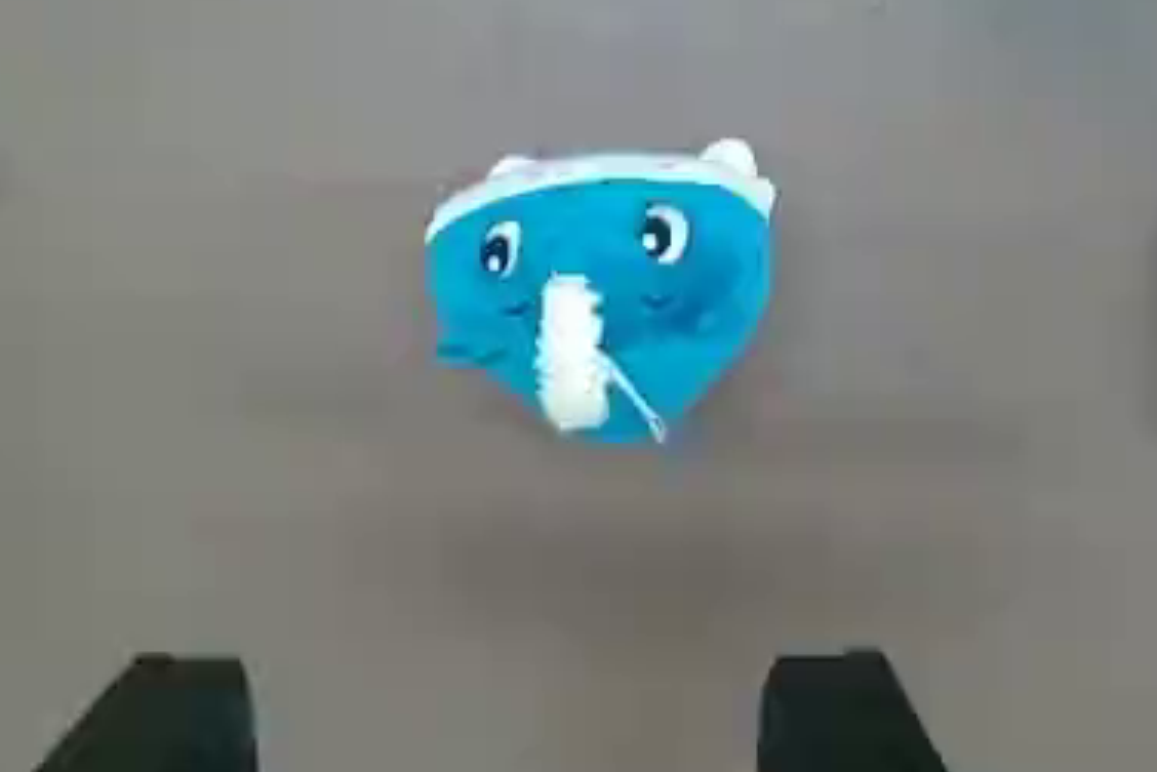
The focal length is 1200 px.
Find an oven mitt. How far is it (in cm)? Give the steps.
Position in the image: (601, 281)
Edge pixels: (437, 312), (768, 284)
Span in pixels = √((768 − 437)² + (312 − 284)²) = 332 px
Real span ≈ 13.0 cm
Distance from the camera = focal length × real span ÷ span in pixels = 1200 × 13.0 ÷ 332 = 47.0 cm
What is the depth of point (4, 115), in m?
0.612
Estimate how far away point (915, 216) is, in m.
0.608
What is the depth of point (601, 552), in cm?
63.7
